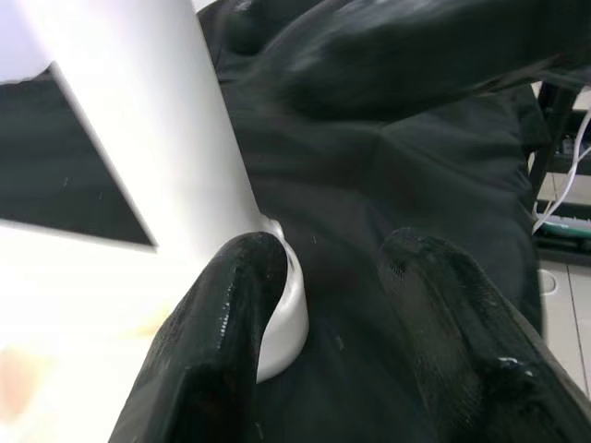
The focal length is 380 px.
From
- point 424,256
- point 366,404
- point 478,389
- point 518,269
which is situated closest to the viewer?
point 478,389

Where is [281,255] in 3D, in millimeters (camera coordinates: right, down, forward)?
(-5, 9, 93)

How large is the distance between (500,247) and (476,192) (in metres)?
0.040

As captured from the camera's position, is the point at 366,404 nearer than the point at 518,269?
Yes

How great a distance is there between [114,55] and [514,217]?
0.195m

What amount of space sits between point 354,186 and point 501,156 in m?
0.096

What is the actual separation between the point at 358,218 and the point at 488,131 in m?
0.123

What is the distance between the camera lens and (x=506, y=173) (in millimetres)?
222

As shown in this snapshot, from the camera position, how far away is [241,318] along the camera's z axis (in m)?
0.065

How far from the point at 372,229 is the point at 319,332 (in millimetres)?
65

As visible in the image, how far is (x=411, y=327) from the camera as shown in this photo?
0.079m

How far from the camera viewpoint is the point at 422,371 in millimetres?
74

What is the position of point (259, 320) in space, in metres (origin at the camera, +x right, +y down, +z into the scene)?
(-0.008, 0.020, 0.073)

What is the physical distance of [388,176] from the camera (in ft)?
0.734

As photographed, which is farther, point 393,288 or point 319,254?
point 319,254

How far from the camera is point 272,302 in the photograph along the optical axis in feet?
0.291

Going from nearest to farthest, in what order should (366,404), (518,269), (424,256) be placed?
(424,256), (366,404), (518,269)

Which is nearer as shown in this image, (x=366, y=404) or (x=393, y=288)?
(x=393, y=288)

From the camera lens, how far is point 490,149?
237mm

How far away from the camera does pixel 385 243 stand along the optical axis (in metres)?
0.099

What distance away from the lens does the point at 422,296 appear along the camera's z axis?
0.073m

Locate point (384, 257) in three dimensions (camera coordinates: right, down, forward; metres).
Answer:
(0.021, 0.010, 0.096)

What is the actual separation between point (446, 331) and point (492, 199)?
0.166 metres
